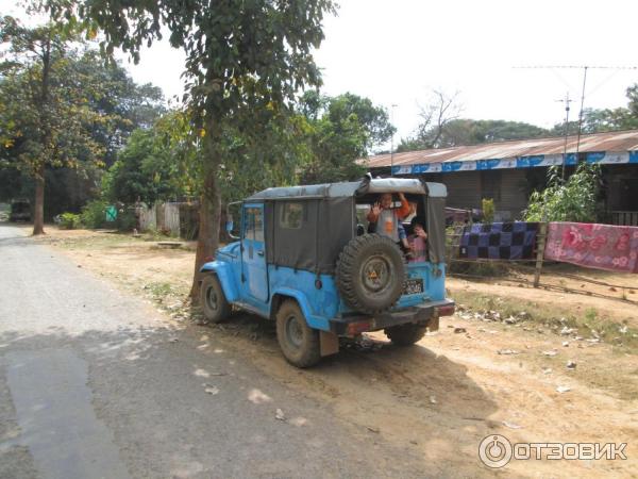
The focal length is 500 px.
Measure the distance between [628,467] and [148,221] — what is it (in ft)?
88.7

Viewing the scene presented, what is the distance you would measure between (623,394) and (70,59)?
30.7 m

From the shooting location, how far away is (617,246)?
8688mm

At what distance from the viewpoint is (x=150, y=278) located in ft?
40.3

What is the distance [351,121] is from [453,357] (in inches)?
655

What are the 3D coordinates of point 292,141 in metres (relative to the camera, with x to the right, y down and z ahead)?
(-0.43, -1.63, 8.32)

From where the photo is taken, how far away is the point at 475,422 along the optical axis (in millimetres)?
4348

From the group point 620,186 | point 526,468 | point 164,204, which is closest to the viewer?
point 526,468

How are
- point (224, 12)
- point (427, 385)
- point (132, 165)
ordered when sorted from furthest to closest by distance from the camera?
point (132, 165) → point (224, 12) → point (427, 385)

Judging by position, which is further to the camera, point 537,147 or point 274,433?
point 537,147

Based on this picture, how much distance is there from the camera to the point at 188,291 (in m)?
10.5

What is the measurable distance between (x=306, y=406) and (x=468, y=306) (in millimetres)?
4869

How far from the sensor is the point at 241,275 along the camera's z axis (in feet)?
23.1

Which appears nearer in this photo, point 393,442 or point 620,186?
point 393,442

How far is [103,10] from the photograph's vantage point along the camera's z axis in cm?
695

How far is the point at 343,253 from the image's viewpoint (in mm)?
5035

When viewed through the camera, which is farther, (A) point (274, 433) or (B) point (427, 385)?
(B) point (427, 385)

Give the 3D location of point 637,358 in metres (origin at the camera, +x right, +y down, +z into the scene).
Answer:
(3.76, 1.40, 5.94)

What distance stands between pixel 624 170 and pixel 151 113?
48848 millimetres

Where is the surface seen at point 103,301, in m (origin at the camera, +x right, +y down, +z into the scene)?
(-4.03, 1.16, 9.41)

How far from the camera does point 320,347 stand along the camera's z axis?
545 cm

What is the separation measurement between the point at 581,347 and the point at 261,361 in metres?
4.09

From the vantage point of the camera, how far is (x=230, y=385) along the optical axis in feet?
16.8
